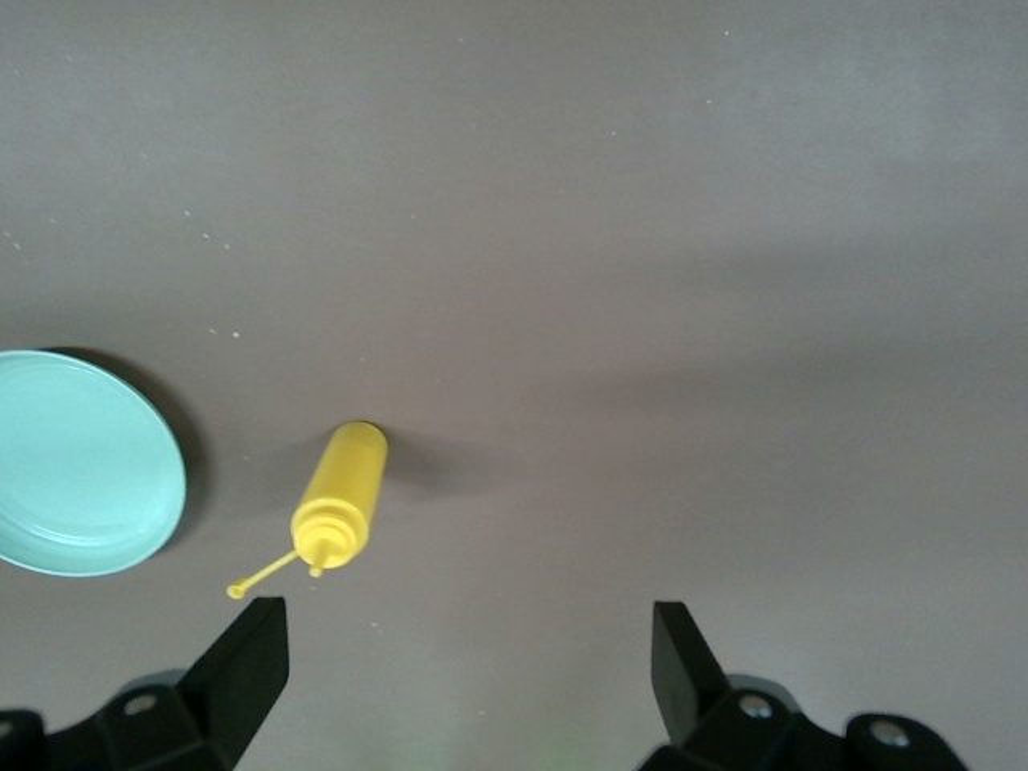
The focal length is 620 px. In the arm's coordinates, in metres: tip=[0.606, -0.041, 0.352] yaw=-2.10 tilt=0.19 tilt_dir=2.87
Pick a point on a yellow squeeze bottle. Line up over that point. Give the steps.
Yellow squeeze bottle: pixel (330, 526)
Going straight down, the gripper lands at: (477, 332)
Error right in the image ≈ -0.093 m
Error up in the image ≈ -0.088 m
Image right, in the arm's axes = (cos(yaw), sin(yaw)) = (cos(-2.10), sin(-2.10)) = (-0.505, -0.863)
Image up, in the arm's axes = (-sin(yaw), cos(yaw)) = (0.863, -0.505)
Move = error right × image right + error up × image up = -0.093 × (-0.505, -0.863) + (-0.088) × (0.863, -0.505) = (-0.029, 0.125) m
New position = tip + move = (0.606, -0.041) + (-0.029, 0.125) = (0.577, 0.084) m
Length of the move = √((-0.029)² + 0.125²) = 0.128 m
Lined up to begin with (within 0.02 m)? 0.128 ≥ 0.02, so no
